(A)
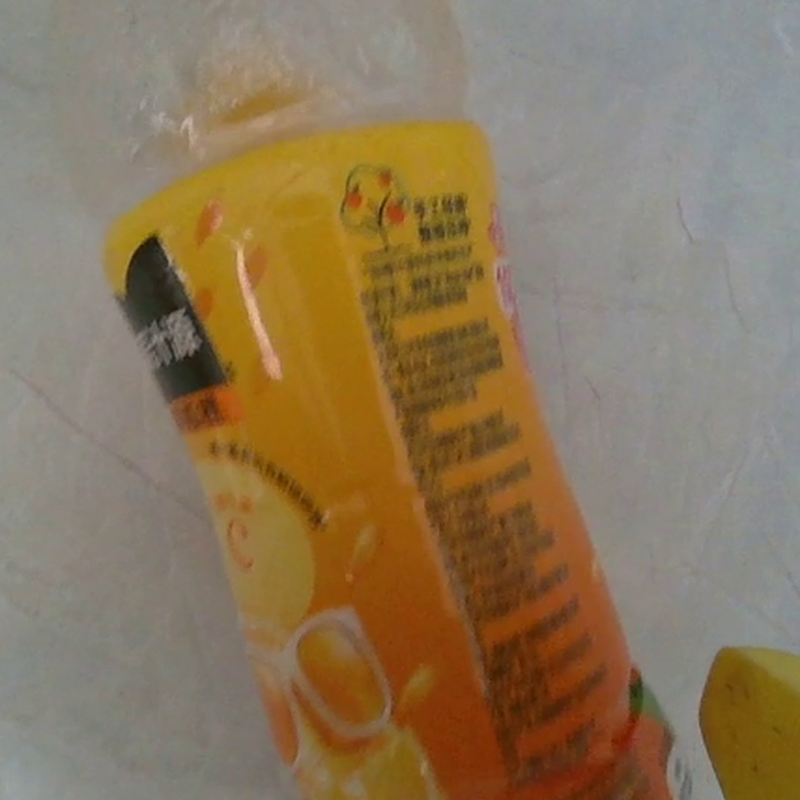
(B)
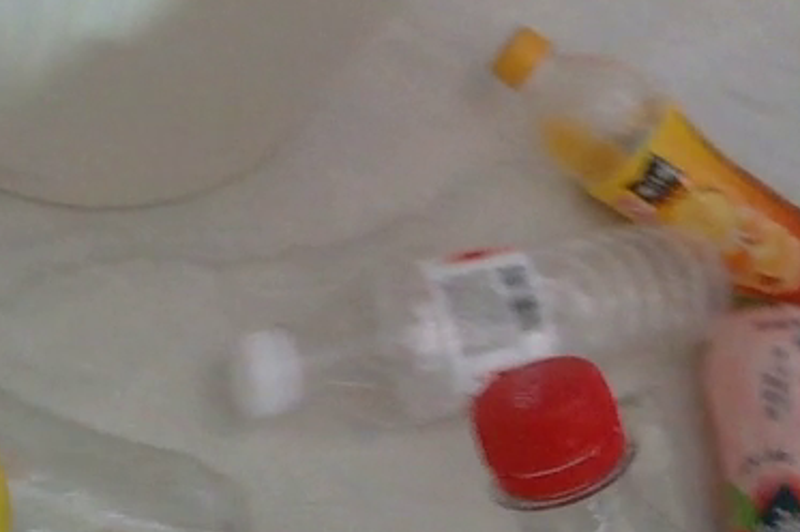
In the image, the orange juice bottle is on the right.
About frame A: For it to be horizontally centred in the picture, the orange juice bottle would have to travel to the right.
